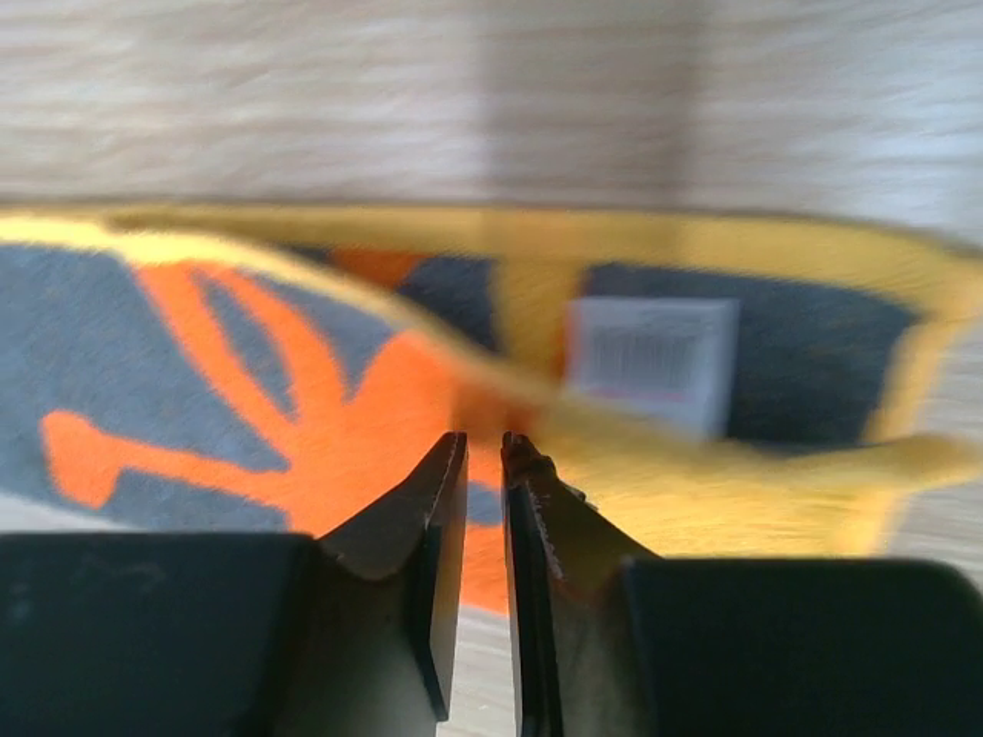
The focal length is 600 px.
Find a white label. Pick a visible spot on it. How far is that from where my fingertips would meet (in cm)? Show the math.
Where the fingertips would meet: at (482, 440), depth ≈ 14.9 cm
White label: at (656, 356), depth ≈ 13.0 cm
Forward = object depth - fingertip depth = 13.0 - 14.9 = -1.9 cm
Right of the fingertips ≈ 3.8 cm
Down from the fingertips ≈ -2.0 cm
Distance = √(forward² + right² + down²) = √((-1.9)² + 3.8² + (-2.0)²) = 4.7 cm
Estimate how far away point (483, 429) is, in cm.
15.1
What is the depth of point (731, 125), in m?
0.099
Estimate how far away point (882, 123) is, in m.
0.092
